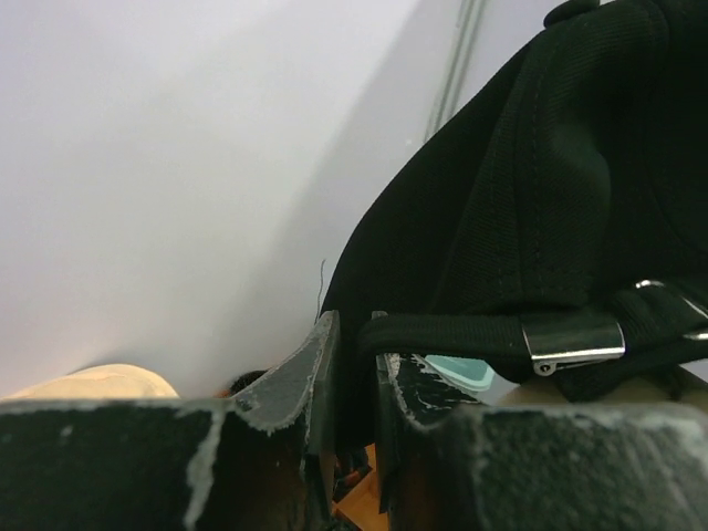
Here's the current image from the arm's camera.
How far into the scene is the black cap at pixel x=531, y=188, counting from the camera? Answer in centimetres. about 12.1 centimetres
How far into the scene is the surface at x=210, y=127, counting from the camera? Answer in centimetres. about 48.8 centimetres
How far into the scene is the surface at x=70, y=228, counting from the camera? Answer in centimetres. about 42.2 centimetres
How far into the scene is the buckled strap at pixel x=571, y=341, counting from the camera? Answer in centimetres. about 11.8 centimetres
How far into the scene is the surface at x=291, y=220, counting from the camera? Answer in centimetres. about 64.6 centimetres
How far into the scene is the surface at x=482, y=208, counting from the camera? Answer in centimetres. about 12.6 centimetres
